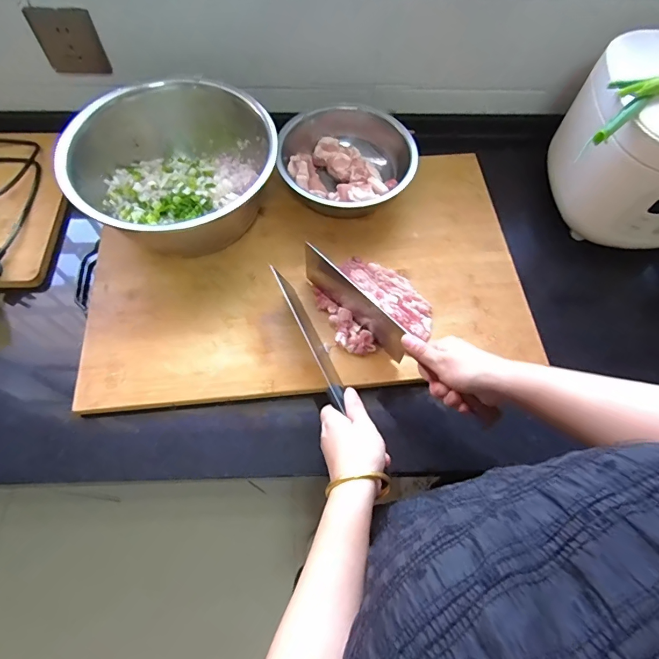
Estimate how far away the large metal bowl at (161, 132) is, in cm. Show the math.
Opposite edges: (53, 165), (275, 165)
Real span: about 31.3 cm
Apparent span = 275 - 53 = 222 px
Focal length: about 420 px
Distance from the camera = focal length * real span / apparent span = 420 * 31.3 / 222 = 59.2 cm
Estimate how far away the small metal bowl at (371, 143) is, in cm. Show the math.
Opposite edges: (276, 161), (419, 160)
Real span: about 21.9 cm
Apparent span = sqrt((419 - 276)^2 + (161 - 160)^2) = 143 px
Distance from the camera = focal length * real span / apparent span = 420 * 21.9 / 143 = 64.3 cm
